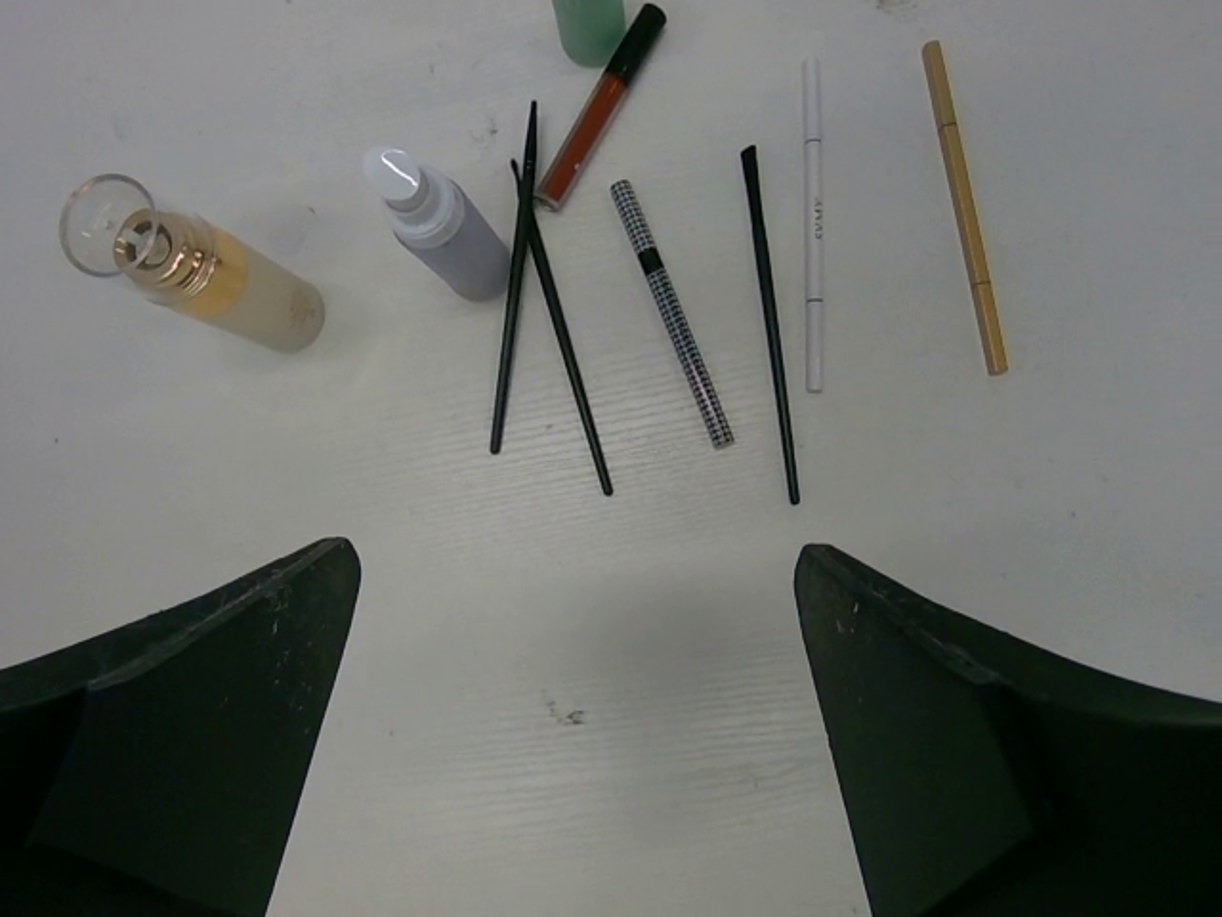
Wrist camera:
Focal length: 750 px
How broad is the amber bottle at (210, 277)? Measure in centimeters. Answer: About 3.4 cm
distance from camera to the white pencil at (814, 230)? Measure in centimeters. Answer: About 33.0 cm
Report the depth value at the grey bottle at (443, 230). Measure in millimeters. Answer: About 268 mm
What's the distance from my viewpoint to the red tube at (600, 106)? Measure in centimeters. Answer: About 33.7 cm
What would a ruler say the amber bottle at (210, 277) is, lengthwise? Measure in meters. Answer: About 0.114 m
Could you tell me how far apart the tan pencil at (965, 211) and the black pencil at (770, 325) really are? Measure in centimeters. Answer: About 9.8 cm
